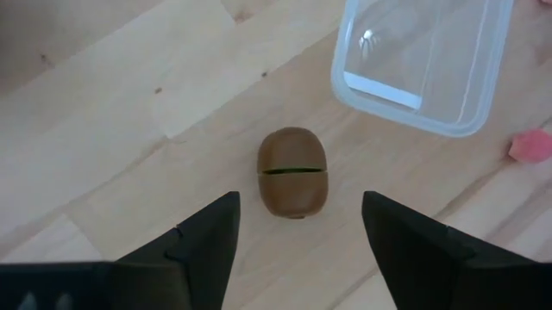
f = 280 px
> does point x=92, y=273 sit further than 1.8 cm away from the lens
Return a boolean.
True
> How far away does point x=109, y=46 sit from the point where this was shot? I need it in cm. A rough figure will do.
21 cm
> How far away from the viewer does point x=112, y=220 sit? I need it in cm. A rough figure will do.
21 cm
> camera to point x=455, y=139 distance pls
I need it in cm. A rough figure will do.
26 cm
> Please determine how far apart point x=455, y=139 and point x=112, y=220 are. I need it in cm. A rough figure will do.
30 cm
